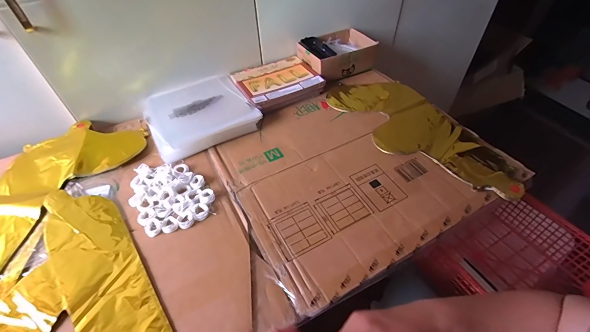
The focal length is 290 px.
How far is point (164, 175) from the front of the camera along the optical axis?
561 mm

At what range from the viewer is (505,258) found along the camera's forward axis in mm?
871

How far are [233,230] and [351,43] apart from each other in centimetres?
64.7

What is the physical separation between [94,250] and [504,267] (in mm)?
1029

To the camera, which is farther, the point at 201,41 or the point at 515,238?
the point at 515,238

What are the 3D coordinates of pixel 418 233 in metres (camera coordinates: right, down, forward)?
(0.204, 0.111, 0.481)

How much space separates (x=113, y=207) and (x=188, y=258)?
184 millimetres

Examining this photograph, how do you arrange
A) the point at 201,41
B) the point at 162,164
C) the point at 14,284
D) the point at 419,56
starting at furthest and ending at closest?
the point at 419,56 > the point at 201,41 > the point at 162,164 > the point at 14,284

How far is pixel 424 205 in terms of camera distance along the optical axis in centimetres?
51.4

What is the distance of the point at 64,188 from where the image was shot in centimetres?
55.1

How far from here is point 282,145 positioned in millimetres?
623

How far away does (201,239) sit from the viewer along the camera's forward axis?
1.541 ft

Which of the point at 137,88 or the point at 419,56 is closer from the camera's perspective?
the point at 137,88

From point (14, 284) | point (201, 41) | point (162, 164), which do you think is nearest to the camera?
point (14, 284)

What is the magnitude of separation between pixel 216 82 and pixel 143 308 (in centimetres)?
53.9

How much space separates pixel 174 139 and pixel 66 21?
0.288 meters

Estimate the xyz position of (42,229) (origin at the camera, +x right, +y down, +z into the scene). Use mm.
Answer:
(-419, 106, 484)

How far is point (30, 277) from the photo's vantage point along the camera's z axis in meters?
0.430

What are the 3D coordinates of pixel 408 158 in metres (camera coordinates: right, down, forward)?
(0.232, -0.016, 0.593)

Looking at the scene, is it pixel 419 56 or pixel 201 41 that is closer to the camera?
pixel 201 41

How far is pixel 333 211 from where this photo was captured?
507mm

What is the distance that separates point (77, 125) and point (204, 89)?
0.289 metres

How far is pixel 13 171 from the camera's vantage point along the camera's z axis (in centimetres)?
57.9
